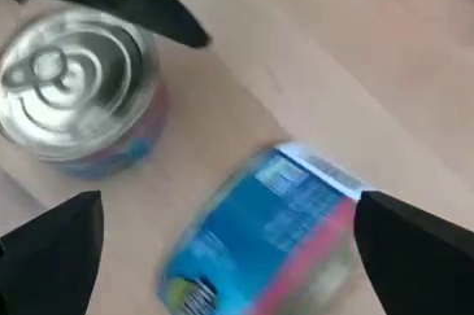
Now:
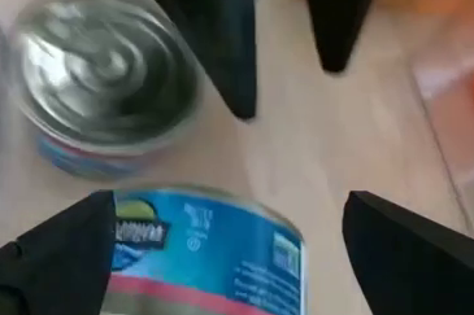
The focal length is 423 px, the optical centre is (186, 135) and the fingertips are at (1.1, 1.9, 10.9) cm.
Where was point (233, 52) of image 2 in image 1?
[141, 0]
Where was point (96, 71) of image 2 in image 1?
[66, 87]
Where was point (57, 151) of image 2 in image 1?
[78, 168]
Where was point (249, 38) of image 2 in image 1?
out of view
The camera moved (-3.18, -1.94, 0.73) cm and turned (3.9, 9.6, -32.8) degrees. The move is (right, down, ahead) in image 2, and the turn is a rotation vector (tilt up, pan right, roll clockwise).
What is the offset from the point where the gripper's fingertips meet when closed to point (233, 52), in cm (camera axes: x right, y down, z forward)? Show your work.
In image 1: (141, 0)
Lens distortion: small
Corrected for the turn = (141, 0) rotated by (-3.9, -9.6, 32.8) degrees = (146, 5)
Shift in x = 146 − 233 = -87 px
Pixels from centre = 146 − 186 = -40 px
Depth = (focal length × move right − pixels from centre × move ahead) / shift = (423 × (-3.18) − (-40) × 0.73) / (-87) = (-1345.14 − (-29.2)) / (-87) = -1315.94 / (-87) = 15.1 cm
Right of the camera = (x − centre x) × depth / focal length = (233 − 186) × 15.1 / 423 = 1.7 cm
Down from the camera = (y − centre y) × depth / focal length = (52 − 135) × 15.1 / 423 = -3.0 cm
Offset = (right, down, depth) − fingertips = (1.7, -3.0, 15.1) − (1.1, 1.9, 10.9) = (0.6, -4.9, 4.2) cm
If I closed now, would that point be between the fingertips? no
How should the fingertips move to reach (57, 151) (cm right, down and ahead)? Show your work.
In image 1: (78, 168)
Lens distortion: small
Corrected for the turn = (78, 168) rotated by (-3.9, -9.6, 32.8) degrees = (-7, 110)
Shift in x = -7 − 57 = -64 px
Pixels from centre = -7 − 186 = -193 px
Depth = (focal length × move right − pixels from centre × move ahead) / shift = (423 × (-3.18) − (-193) × 0.73) / (-64) = (-1345.14 − (-140.89)) / (-64) = -1204.25 / (-64) = 18.8 cm
Right of the camera = (x − centre x) × depth / focal length = (57 − 186) × 18.8 / 423 = -5.7 cm
Down from the camera = (y − centre y) × depth / focal length = (151 − 135) × 18.8 / 423 = 0.7 cm
Offset = (right, down, depth) − fingertips = (-5.7, 0.7, 18.8) − (1.1, 1.9, 10.9) = (-6.8, -1.2, 7.9) cm
If I closed now, would that point be between the fingertips? no
